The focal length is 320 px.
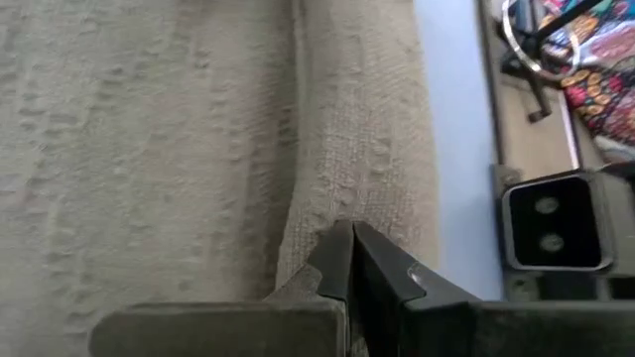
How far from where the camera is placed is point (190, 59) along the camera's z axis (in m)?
0.133

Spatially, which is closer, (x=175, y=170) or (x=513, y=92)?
(x=175, y=170)

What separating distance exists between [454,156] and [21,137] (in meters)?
0.187

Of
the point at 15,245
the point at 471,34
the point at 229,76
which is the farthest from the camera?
the point at 471,34

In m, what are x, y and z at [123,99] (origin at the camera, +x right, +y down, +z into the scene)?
(-0.074, -0.031, 0.119)

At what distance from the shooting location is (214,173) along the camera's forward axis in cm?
12.4

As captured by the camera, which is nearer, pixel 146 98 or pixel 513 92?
pixel 146 98

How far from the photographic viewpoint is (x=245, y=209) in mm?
125

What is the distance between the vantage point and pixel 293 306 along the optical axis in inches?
1.40

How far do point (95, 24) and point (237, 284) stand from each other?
0.370ft

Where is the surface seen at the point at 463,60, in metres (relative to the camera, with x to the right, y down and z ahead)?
(0.090, -0.076, 0.200)

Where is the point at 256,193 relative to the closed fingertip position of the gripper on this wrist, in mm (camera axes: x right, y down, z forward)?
(-35, -14, 18)

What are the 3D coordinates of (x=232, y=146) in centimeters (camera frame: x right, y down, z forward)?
(-3.5, -1.4, 12.9)

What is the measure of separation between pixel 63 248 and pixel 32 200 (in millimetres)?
18

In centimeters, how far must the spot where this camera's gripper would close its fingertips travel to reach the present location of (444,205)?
7.8

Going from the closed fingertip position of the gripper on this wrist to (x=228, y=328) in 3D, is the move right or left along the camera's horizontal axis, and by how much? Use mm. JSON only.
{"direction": "left", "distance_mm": 20}

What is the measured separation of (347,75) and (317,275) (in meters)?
0.074

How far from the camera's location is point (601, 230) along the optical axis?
5.25 inches

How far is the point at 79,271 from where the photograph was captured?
0.101 metres

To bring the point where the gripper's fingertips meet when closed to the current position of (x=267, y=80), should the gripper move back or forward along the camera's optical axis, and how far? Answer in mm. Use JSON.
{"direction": "forward", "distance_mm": 32}

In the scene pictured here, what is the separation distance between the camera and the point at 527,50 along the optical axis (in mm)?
227

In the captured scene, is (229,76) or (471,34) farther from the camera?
(471,34)

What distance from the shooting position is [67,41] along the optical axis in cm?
11.7

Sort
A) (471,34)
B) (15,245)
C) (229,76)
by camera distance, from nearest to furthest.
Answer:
1. (15,245)
2. (229,76)
3. (471,34)

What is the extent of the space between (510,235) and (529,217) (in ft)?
0.045

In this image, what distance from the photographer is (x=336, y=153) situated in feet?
0.351

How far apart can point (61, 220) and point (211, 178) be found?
49 mm
